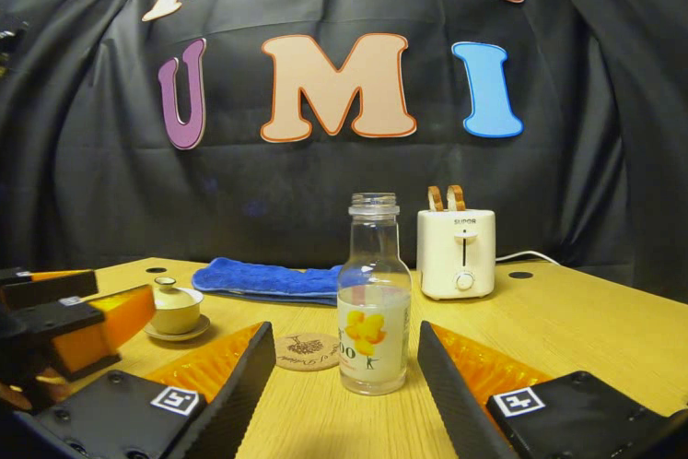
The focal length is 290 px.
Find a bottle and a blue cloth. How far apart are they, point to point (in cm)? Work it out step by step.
Bottle: pixel (373, 282), depth ≈ 20.6 cm
Blue cloth: pixel (229, 277), depth ≈ 48.3 cm
Offset across the image ≈ 25.6 cm
Depth offset = 48.3 − 20.6 = 27.7 cm
Total distance = √(offset across the image² + depth offset²) = √(25.6² + 27.7²) = 37.7 cm
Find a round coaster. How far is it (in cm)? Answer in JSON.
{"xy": [308, 351], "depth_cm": 29.8}
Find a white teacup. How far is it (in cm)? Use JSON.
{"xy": [177, 307], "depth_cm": 27.7}
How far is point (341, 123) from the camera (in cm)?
64.1
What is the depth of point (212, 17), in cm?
66.2
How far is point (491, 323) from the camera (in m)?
0.346
